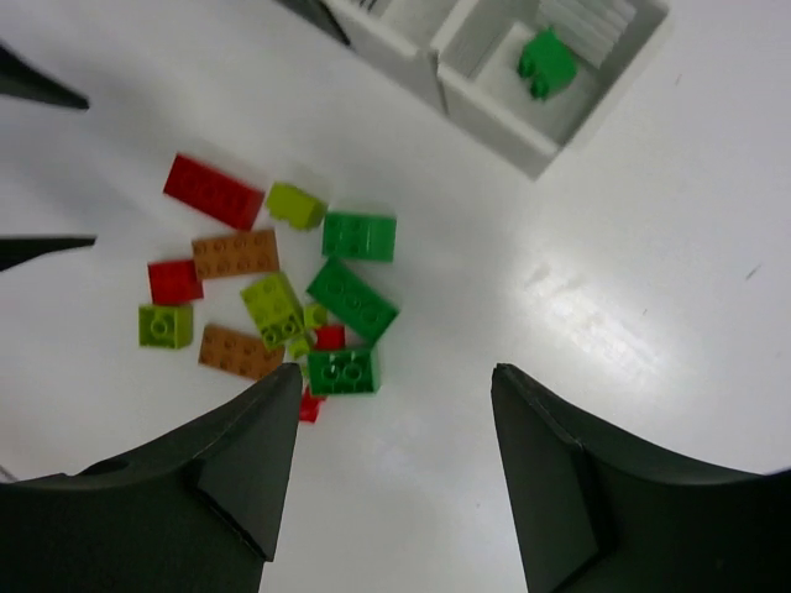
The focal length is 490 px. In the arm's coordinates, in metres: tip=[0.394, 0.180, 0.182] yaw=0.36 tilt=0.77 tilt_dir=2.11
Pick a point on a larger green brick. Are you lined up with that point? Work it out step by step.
Larger green brick: pixel (355, 303)
Where the gripper would land if lowered straight down: (445, 303)
Gap right in the image ≈ -0.064 m
Gap up in the image ≈ 0.001 m
Image right, in the arm's axes = (cos(yaw), sin(yaw)) = (cos(0.36), sin(0.36)) = (0.936, 0.352)
Image up, in the arm's axes = (-sin(yaw), cos(yaw)) = (-0.352, 0.936)
Move = gap right · image right + gap up · image up = -0.064 · (0.936, 0.352) + 0.001 · (-0.352, 0.936) = (-0.060, -0.022) m
Target = tip + move = (0.394, 0.180) + (-0.060, -0.022) = (0.334, 0.158) m
Distance to move = √((-0.060)² + (-0.022)²) = 0.064 m
Lined up (within 0.02 m)? 0.064 ≥ 0.02, so no
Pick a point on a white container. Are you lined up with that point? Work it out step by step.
White container: pixel (490, 101)
Where the gripper would land if lowered straight down: (445, 303)
Gap right in the image ≈ 0.028 m
Gap up in the image ≈ 0.107 m
Image right, in the arm's axes = (cos(yaw), sin(yaw)) = (cos(0.36), sin(0.36)) = (0.936, 0.352)
Image up, in the arm's axes = (-sin(yaw), cos(yaw)) = (-0.352, 0.936)
Move = gap right · image right + gap up · image up = 0.028 · (0.936, 0.352) + 0.107 · (-0.352, 0.936) = (-0.011, 0.110) m
Target = tip + move = (0.394, 0.180) + (-0.011, 0.110) = (0.383, 0.290) m
Distance to move = √((-0.011)² + 0.110²) = 0.111 m
Lined up (within 0.02 m)? 0.111 ≥ 0.02, so no
